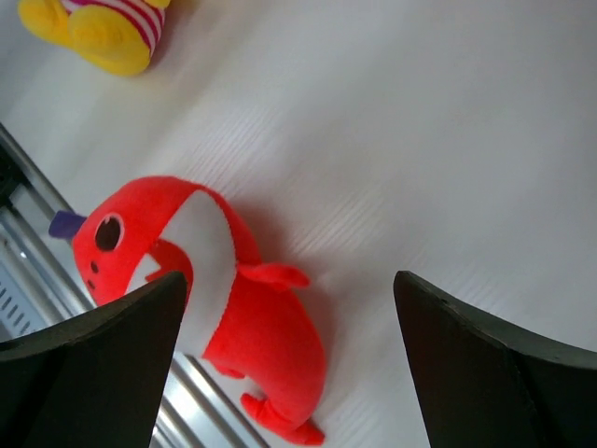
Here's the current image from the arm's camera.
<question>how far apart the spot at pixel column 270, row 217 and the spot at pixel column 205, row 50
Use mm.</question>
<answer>Somewhere around 156 millimeters.</answer>
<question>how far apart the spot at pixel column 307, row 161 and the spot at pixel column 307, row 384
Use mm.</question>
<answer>Somewhere around 161 millimeters.</answer>
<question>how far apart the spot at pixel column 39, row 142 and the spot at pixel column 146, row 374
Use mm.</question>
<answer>Somewhere around 348 millimeters.</answer>
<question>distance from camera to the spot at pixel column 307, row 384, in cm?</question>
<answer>It's 24.0 centimeters away.</answer>
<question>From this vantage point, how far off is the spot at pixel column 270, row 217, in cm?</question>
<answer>It's roughly 29.2 centimeters from the lens.</answer>
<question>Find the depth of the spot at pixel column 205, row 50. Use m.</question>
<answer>Estimated at 0.311 meters.</answer>
